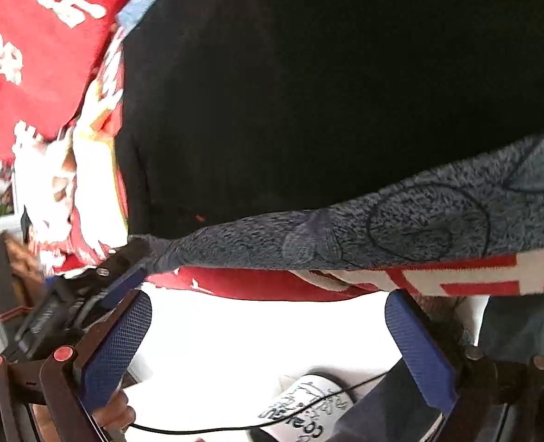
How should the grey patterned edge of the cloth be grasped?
Gently, without pulling or snagging it
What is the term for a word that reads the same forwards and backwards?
A palindrome
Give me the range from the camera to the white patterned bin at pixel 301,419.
0.671 m
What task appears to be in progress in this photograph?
Handling or folding dark fabric
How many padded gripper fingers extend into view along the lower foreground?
There are two padded gripper fingers in the lower foreground.
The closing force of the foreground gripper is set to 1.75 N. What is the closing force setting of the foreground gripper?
1.75 N
